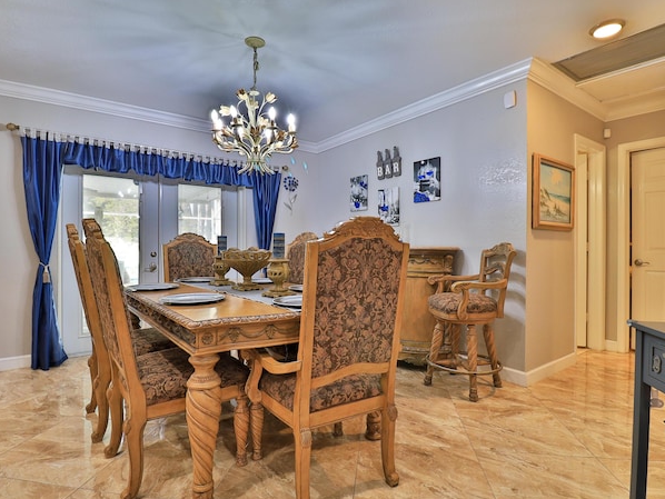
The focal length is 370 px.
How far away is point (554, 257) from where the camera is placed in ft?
10.1

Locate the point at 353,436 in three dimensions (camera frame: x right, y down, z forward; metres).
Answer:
(0.11, 1.04, 2.07)

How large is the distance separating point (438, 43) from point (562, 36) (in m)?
0.77

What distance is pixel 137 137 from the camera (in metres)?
3.75

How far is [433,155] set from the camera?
352 centimetres

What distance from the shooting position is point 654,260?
11.8 feet

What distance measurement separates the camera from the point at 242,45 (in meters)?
2.54

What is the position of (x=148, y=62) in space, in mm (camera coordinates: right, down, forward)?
(-1370, -1388, 2790)

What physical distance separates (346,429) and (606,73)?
333 centimetres

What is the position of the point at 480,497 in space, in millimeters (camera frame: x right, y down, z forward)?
(621, 1039, 1562)

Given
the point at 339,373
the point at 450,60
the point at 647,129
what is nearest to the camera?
the point at 339,373

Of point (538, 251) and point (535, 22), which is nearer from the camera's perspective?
point (535, 22)

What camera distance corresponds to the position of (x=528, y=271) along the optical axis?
9.34ft

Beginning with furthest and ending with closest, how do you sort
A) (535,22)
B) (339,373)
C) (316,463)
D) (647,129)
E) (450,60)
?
(647,129) → (450,60) → (535,22) → (316,463) → (339,373)

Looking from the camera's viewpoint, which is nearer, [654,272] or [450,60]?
[450,60]

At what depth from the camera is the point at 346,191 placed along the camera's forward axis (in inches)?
179

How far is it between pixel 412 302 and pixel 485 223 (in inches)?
34.8

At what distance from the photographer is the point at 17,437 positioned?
201cm

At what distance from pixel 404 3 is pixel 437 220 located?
6.03ft

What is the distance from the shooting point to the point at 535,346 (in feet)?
9.59

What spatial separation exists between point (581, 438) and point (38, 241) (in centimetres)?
423

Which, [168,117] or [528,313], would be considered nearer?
[528,313]

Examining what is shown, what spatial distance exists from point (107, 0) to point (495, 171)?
2.83 metres
